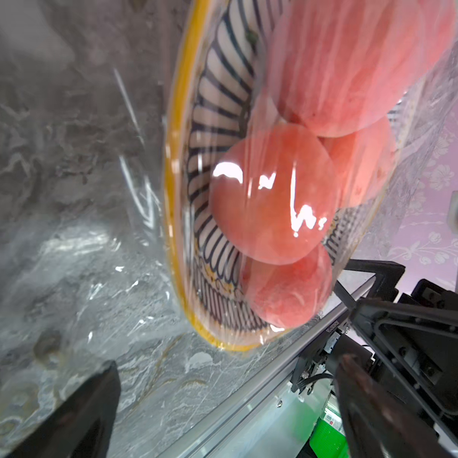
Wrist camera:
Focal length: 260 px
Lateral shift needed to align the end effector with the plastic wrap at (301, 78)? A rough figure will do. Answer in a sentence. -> The arm's lateral step to align the jaws with the plastic wrap at (301, 78) is 2 cm to the right.
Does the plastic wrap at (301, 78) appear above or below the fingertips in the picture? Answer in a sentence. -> In the picture, the plastic wrap at (301, 78) is above the fingertips.
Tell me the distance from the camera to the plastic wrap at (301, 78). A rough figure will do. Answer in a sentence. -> The z-distance from the camera to the plastic wrap at (301, 78) is 8 cm.
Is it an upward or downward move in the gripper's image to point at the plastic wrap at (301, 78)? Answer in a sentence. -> As shown by the wrist cam, the gripper reaches the plastic wrap at (301, 78) in aim by moving up.
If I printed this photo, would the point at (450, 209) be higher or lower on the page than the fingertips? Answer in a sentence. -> The point at (450, 209) is higher in the photo.
